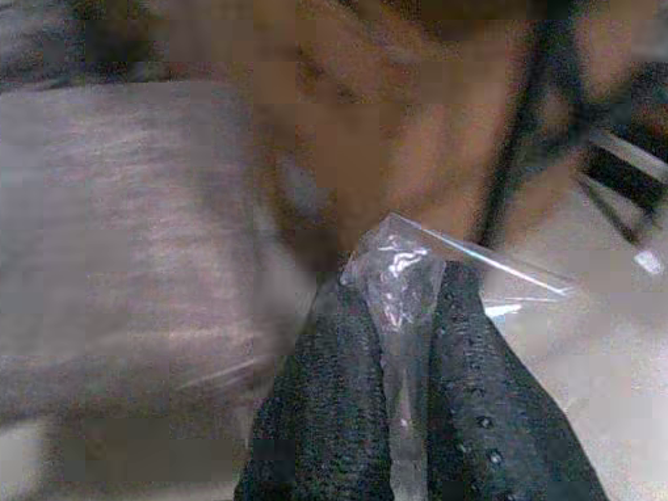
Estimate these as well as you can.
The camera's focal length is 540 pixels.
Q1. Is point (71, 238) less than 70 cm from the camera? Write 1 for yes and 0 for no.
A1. 1

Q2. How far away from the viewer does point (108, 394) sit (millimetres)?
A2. Looks like 367 mm.

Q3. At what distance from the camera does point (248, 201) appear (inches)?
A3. Maybe 17.4 in.

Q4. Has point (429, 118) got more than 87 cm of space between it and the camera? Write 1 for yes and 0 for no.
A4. 0

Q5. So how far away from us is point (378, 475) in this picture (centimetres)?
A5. Its depth is about 6.1 cm.

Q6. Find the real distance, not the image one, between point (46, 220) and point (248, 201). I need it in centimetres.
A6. I get 16.3 cm.

